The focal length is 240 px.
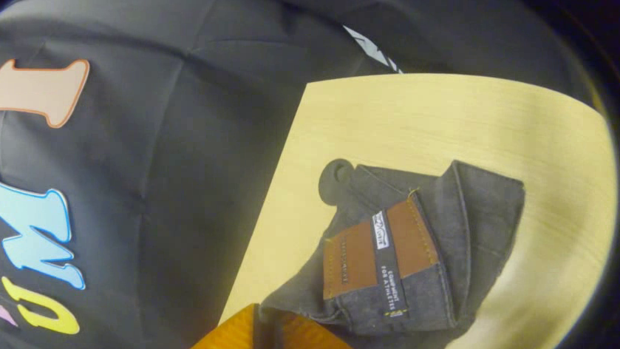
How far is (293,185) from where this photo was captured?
350mm

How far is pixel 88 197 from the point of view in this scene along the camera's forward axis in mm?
294

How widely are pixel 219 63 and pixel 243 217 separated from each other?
1.202 feet

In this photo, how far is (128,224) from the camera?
0.347 m

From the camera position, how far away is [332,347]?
0.242ft

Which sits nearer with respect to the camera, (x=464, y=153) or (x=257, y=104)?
(x=464, y=153)

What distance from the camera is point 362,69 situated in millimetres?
517

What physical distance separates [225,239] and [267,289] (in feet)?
0.612

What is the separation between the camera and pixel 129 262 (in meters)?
0.360

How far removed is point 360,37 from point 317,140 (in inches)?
14.16

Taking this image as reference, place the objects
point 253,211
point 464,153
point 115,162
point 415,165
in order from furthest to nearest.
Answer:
point 253,211, point 115,162, point 415,165, point 464,153

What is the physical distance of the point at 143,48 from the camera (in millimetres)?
307

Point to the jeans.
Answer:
(478,225)

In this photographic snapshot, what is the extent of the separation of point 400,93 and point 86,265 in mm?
681

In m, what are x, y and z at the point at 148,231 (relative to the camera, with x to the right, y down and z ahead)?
(-0.314, 0.120, 0.371)

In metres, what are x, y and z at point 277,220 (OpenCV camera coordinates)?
(-0.050, 0.082, 0.360)

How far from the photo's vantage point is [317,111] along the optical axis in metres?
0.353

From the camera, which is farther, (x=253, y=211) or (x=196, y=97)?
(x=253, y=211)
